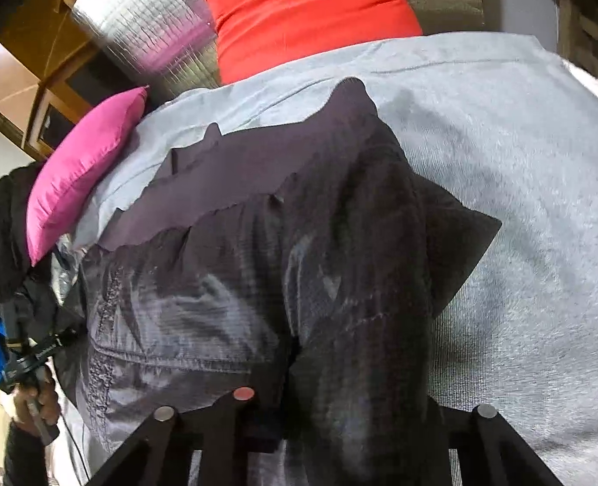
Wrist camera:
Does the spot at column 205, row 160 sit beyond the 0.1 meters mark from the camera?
yes
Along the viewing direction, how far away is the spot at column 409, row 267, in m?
roughly 0.087 meters
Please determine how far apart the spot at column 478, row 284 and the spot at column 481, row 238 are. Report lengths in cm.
roughly 2.9 centimeters
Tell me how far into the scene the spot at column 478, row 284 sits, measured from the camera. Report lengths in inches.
roughly 4.6 inches
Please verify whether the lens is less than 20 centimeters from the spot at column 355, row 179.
yes
